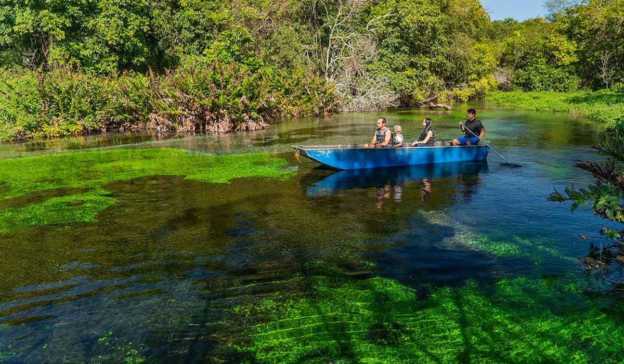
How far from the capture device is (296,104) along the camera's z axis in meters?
29.9

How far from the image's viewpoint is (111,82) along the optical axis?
23.7 m

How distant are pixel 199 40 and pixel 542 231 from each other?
31.1m

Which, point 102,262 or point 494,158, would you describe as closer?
point 102,262

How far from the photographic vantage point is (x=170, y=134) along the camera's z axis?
22594 millimetres

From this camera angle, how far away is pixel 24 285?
585cm

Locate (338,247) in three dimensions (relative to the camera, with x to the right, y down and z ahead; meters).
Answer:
(0.43, 1.09, 7.00)

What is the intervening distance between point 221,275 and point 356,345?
246 centimetres

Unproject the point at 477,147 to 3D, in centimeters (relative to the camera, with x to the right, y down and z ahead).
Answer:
(542, -113, 1391)

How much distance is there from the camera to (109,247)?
717 cm

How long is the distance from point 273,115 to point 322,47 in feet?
45.6

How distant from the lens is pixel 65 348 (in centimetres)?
442

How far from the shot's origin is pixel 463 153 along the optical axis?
13898 millimetres

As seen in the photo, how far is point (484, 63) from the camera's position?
46.4 meters

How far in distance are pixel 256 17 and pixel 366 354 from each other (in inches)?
1326

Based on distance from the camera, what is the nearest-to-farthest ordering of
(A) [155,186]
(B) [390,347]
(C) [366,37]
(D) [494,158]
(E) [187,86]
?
(B) [390,347], (A) [155,186], (D) [494,158], (E) [187,86], (C) [366,37]

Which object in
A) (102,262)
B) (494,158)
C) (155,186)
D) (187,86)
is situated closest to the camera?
(102,262)

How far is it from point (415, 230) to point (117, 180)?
28.4 ft

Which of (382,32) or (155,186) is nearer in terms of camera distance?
(155,186)

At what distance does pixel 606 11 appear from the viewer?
3684cm

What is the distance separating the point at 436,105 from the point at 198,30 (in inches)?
851

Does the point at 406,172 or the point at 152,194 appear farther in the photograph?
the point at 406,172

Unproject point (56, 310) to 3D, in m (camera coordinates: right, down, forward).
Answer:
(-3.11, 1.56, 5.17)
